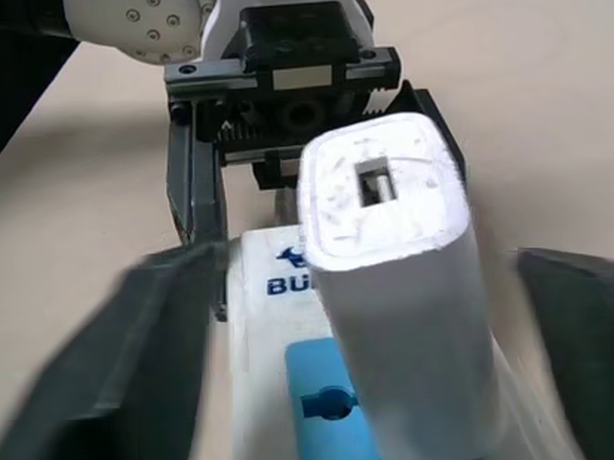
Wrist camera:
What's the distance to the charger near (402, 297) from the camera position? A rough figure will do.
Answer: Around 8 centimetres.
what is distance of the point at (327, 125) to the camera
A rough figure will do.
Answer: Roughly 19 centimetres.
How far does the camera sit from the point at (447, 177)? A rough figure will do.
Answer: It's roughly 9 centimetres from the lens.
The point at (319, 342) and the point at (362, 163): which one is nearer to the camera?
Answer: The point at (362, 163), by the look of it.
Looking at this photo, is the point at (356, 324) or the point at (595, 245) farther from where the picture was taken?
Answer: I'd go with the point at (595, 245).
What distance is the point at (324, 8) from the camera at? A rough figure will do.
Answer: Roughly 19 centimetres from the viewpoint.
